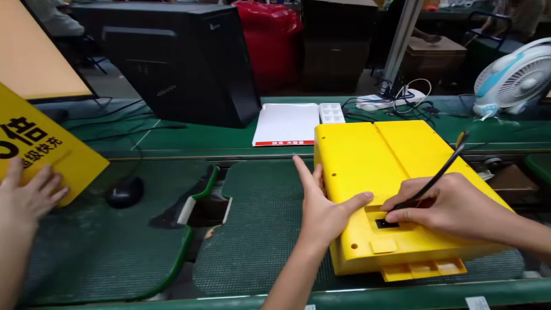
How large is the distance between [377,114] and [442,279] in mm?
662

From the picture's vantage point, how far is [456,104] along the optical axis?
79.3cm

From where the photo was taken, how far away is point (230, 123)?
2.367 ft

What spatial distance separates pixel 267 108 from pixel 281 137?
0.253m

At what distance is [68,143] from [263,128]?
1.441ft

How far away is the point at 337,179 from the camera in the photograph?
0.310 m

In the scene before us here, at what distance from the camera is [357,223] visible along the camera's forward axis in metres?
0.241

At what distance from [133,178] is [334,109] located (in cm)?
63.2

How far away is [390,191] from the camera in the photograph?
0.271m

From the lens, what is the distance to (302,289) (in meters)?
0.222

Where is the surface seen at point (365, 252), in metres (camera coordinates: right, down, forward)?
(0.096, 0.139, 0.211)

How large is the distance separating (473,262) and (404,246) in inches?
10.63

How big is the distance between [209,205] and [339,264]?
1.616 ft

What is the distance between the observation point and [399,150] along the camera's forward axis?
343mm

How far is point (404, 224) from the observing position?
0.249 metres

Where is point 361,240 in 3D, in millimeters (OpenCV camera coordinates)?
(96, 127, 221)

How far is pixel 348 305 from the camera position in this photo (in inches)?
11.45

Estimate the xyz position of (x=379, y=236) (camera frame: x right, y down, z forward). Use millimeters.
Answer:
(117, 123, 222)
